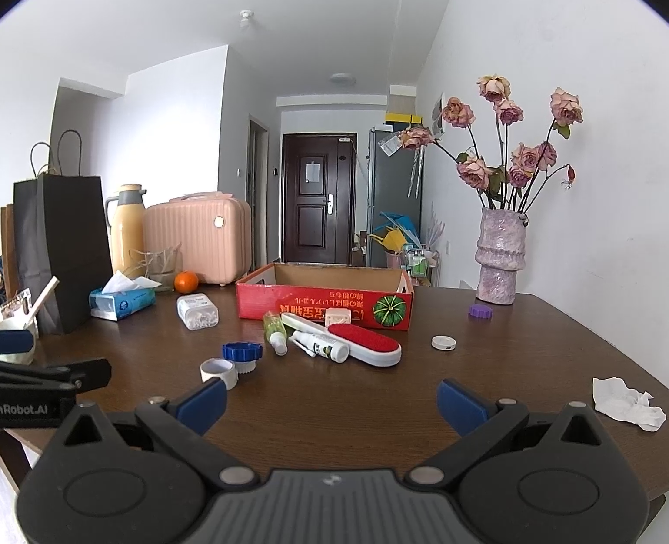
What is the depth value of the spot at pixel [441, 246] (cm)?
The depth is 232.2 centimeters.
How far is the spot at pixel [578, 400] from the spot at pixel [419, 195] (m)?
They're about 3.152 meters apart.
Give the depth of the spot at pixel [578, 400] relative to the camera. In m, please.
That's 0.324 meters.
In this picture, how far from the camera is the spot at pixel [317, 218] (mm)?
5182 millimeters or so.
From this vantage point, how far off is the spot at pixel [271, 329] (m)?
Its depth is about 0.498 meters.
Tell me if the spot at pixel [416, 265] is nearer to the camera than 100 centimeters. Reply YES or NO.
NO
